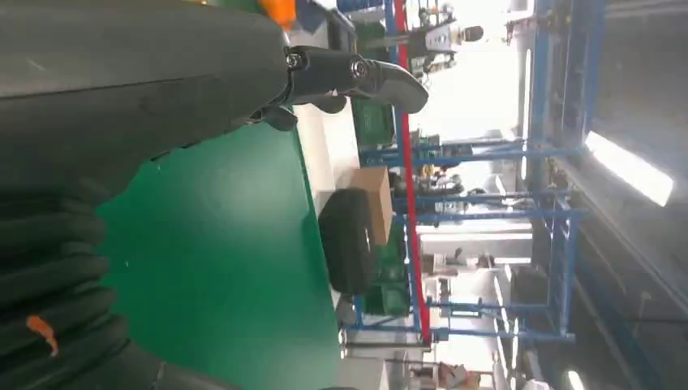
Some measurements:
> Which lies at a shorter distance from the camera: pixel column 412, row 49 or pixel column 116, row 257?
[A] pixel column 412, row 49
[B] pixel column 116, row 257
[B] pixel column 116, row 257
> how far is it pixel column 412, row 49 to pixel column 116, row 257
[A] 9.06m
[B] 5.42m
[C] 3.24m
[C] 3.24m
